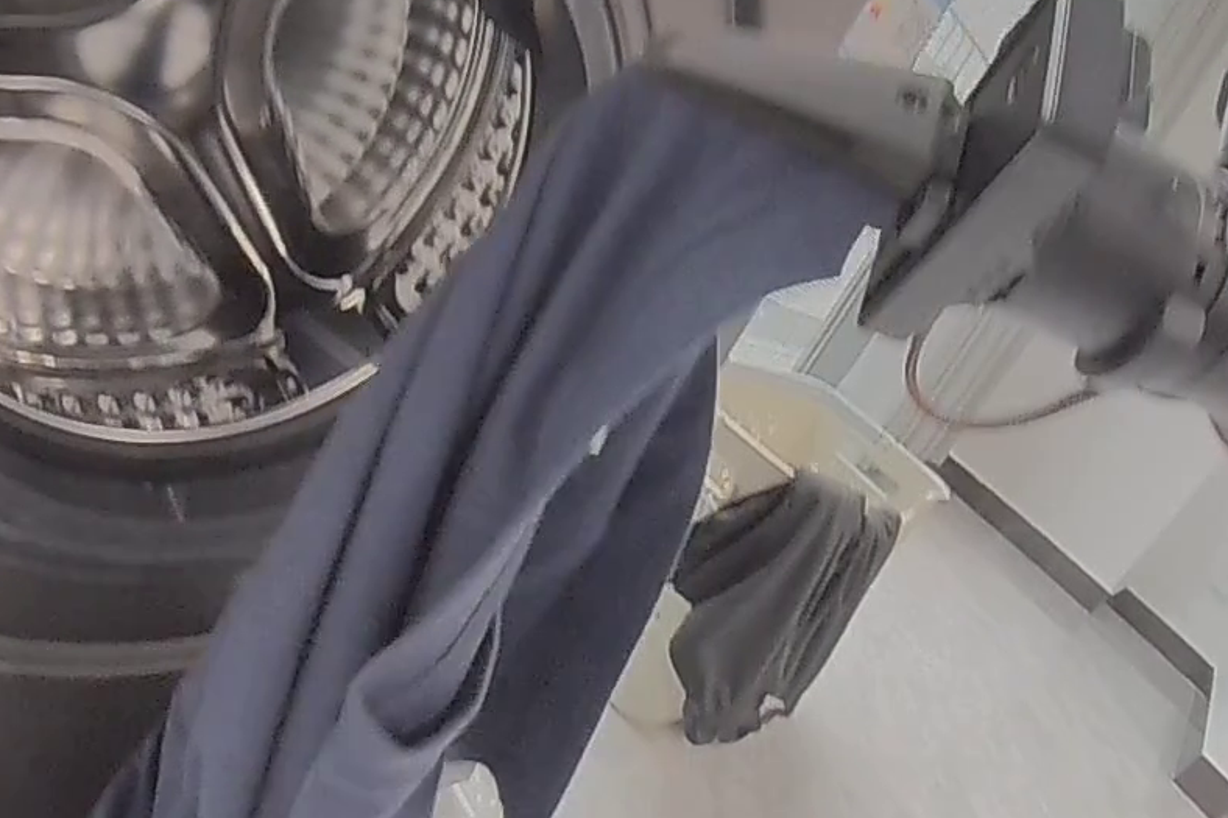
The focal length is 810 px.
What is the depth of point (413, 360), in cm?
19.1
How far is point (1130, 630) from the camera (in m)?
2.48
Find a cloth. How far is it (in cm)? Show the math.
Position in the image: (776, 571)
Edges: (684, 730), (827, 478)
Size in the image = sqrt((827 - 684)**2 + (730 - 478)**2) = 290 px
True size ~ 26.9 cm
Depth = focal length * true size / size in the image = 810 * 26.9 / 290 = 75.1 cm
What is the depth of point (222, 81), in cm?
44.1
